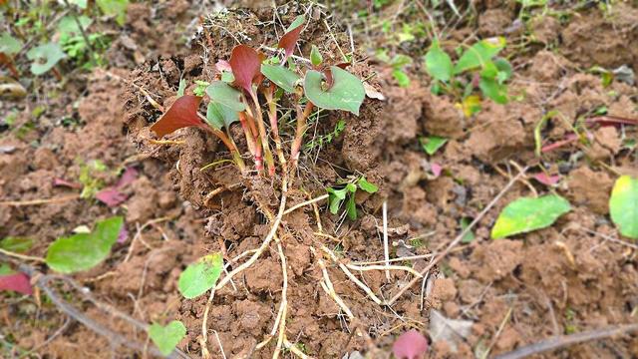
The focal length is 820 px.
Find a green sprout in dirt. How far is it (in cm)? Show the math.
Location: (262, 100)
Edge pixels: (153, 130), (360, 80)
Size in the image = sqrt((360 - 153)^2 + (130 - 80)^2) = 213 px
Actual size ≈ 13.7 cm
Distance from the camera = focal length * actual size / size in the image = 820 * 13.7 / 213 = 52.7 cm
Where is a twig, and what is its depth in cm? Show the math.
Location: (459, 236)
Edge pixels: (389, 305), (528, 167)
Size in the image = sqrt((528 - 389)^2 + (305 - 167)^2) = 196 px
Actual size ≈ 16.1 cm
Distance from the camera = focal length * actual size / size in the image = 820 * 16.1 / 196 = 67.4 cm
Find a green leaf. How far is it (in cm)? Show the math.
Location: (529, 215)
Edge pixels: (491, 228), (567, 201)
Size in the image = sqrt((567 - 491)^2 + (228 - 201)^2) = 81 px
Actual size ≈ 6.6 cm
Distance from the camera = focal length * actual size / size in the image = 820 * 6.6 / 81 = 66.8 cm
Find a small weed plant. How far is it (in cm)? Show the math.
Location: (471, 73)
Edge pixels: (426, 69), (510, 77)
Size in the image = sqrt((510 - 426)^2 + (77 - 69)^2) = 84 px
Actual size ≈ 7.6 cm
Distance from the camera = focal length * actual size / size in the image = 820 * 7.6 / 84 = 74.2 cm
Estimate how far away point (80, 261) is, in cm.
67.0
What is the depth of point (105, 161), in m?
0.701
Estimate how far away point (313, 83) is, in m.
0.522
